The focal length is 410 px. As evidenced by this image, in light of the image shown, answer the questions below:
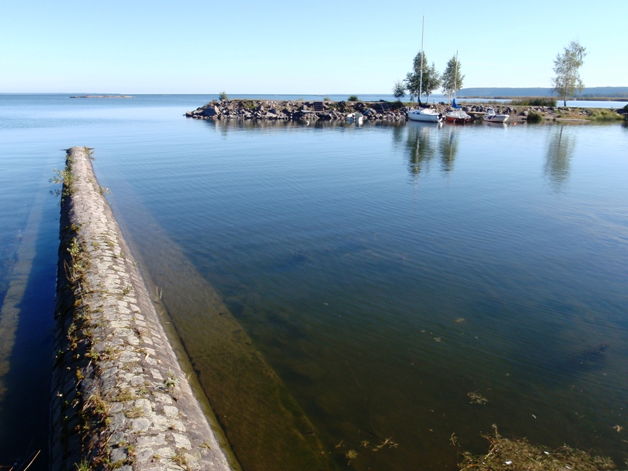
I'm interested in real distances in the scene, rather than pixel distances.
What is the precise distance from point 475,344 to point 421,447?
9.68 feet

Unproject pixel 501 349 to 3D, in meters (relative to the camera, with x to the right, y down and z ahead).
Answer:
(3.60, 2.18, 7.95)

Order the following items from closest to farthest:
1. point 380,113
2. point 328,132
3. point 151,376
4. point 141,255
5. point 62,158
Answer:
1. point 151,376
2. point 141,255
3. point 62,158
4. point 328,132
5. point 380,113

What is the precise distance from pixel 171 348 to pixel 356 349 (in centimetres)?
347

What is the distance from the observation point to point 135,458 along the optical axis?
454cm

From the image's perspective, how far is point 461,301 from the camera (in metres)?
9.57

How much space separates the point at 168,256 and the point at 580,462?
1059 cm

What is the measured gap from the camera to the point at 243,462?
5.58 metres

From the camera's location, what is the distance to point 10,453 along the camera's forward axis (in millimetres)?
5469

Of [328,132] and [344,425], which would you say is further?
[328,132]

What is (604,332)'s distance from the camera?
8461 mm

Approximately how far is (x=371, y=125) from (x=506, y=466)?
60.2 metres

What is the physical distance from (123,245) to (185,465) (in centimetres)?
855

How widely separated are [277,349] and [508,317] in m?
5.02

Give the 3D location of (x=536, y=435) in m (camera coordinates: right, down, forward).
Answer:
(3.22, 2.90, 6.00)

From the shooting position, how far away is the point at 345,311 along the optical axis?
30.3ft

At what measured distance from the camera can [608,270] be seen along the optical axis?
11297mm

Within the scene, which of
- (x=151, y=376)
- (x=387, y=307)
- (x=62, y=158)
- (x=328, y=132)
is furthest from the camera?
(x=328, y=132)

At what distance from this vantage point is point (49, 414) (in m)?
6.11

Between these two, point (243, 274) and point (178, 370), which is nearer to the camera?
point (178, 370)

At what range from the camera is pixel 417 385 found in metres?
6.98

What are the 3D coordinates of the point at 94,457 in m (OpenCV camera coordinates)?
(-2.43, 2.45, 4.59)

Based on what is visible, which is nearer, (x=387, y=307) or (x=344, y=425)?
(x=344, y=425)
